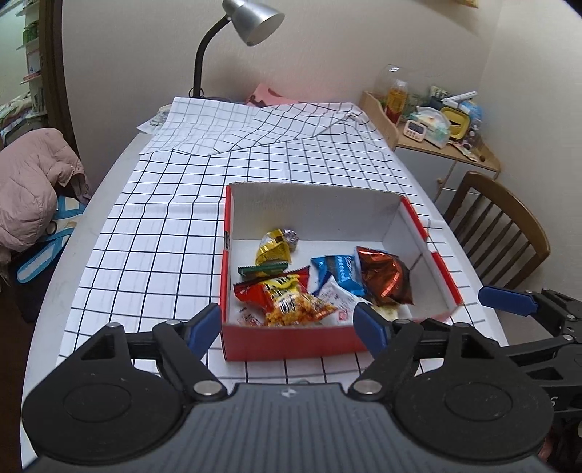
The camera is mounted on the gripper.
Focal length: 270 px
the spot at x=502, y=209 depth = 772 millimeters
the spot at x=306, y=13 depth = 715 millimeters
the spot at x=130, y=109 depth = 868 millimeters
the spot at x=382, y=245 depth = 476 millimeters
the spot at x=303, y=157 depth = 660 millimeters
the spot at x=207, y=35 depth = 611 millimeters
